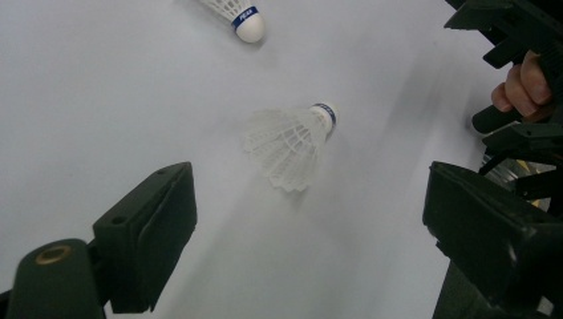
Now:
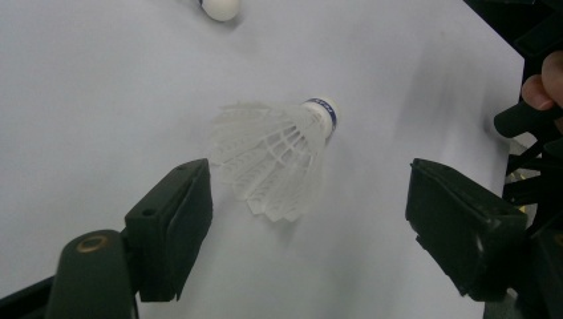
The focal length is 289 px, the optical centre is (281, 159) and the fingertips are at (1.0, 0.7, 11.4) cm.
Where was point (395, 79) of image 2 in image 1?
[388, 84]
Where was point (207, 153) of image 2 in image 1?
[241, 144]
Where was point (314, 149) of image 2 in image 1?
[316, 142]
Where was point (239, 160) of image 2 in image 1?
[264, 148]
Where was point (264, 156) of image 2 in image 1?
[282, 145]
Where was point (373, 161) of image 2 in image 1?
[366, 151]
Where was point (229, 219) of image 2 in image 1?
[256, 191]
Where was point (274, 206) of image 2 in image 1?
[288, 181]
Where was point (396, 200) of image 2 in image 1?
[384, 181]
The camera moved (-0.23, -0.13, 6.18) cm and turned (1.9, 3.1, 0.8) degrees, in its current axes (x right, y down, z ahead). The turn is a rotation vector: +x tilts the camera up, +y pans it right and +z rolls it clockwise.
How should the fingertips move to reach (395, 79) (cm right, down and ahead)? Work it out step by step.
Same point in image 1: (388, 84)
Lens distortion: small
Corrected for the turn = (388, 84) rotated by (-1.9, -3.1, -0.8) degrees = (369, 94)
Disparity in x = 369 - 395 = -26 px
Pixels from centre = 369 - 281 = 88 px
Depth = (focal length * move right - pixels from centre * move ahead) / disparity = (289 * (-0.23) - 88 * 6.18) / (-26) = (-66.47 - 543.84) / (-26) = -610.31 / (-26) = 23.5 cm
Right of the camera = (x - centre x) * depth / focal length = (395 - 281) * 23.5 / 289 = 9.3 cm
Down from the camera = (y - centre y) * depth / focal length = (79 - 159) * 23.5 / 289 = -6.5 cm
From the fingertips = (right, down, depth) - fingertips = (9.3, -6.5, 23.5) - (1.0, 0.7, 11.4) = (8.3, -7.2, 12.1) cm
Would closing now pinch that exact spot? no
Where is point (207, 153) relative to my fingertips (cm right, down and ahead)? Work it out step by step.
Same point in image 1: (241, 144)
Lens distortion: small
Corrected for the turn = (241, 144) rotated by (-1.9, -3.1, -0.8) degrees = (225, 154)
Disparity in x = 225 - 207 = 18 px
Pixels from centre = 225 - 281 = -56 px
Depth = (focal length * move right - pixels from centre * move ahead) / disparity = (289 * (-0.23) - (-56) * 6.18) / 18 = (-66.47 - (-346.08)) / 18 = 279.61 / 18 = 15.5 cm
Right of the camera = (x - centre x) * depth / focal length = (207 - 281) * 15.5 / 289 = -4.0 cm
Down from the camera = (y - centre y) * depth / focal length = (153 - 159) * 15.5 / 289 = -0.3 cm
From the fingertips = (right, down, depth) - fingertips = (-4.0, -0.3, 15.5) - (1.0, 0.7, 11.4) = (-5.0, -1.0, 4.1) cm
Would closing now pinch that exact spot? no
